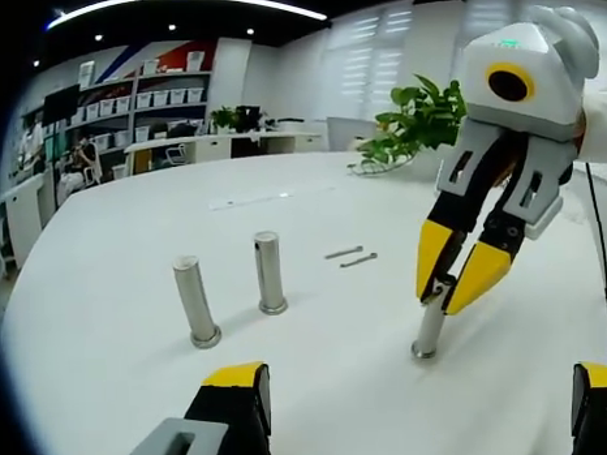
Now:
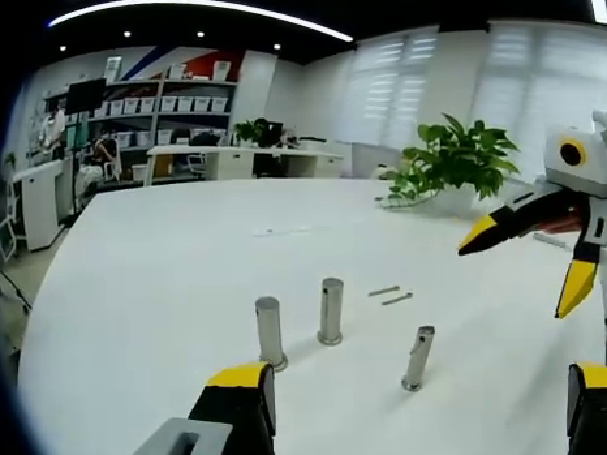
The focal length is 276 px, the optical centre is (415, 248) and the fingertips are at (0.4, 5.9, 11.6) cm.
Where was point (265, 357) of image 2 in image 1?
[194, 330]
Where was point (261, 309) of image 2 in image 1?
[177, 271]
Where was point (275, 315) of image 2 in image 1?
[194, 277]
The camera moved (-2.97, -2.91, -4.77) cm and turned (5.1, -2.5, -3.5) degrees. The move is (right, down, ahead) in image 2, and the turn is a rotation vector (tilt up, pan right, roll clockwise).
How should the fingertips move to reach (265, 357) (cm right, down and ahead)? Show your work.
Match in image 1: (194, 330)
Lens distortion: too large to triangulate
Depth ≈ 19.4 cm
Right of the camera ≈ -12.7 cm
Down from the camera ≈ 9.2 cm
Offset = (right, down, depth) - fingertips = (-12.7, 9.2, 19.4) - (0.4, 5.9, 11.6) = (-13.1, 3.3, 7.8) cm
Between the fingers? no
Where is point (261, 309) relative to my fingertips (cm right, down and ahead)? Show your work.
Match in image 1: (177, 271)
Lens distortion: too large to triangulate
Depth ≈ 17.8 cm
Right of the camera ≈ -11.4 cm
Down from the camera ≈ 4.6 cm
Offset = (right, down, depth) - fingertips = (-11.4, 4.6, 17.8) - (0.4, 5.9, 11.6) = (-11.8, -1.3, 6.2) cm
Between the fingers? no
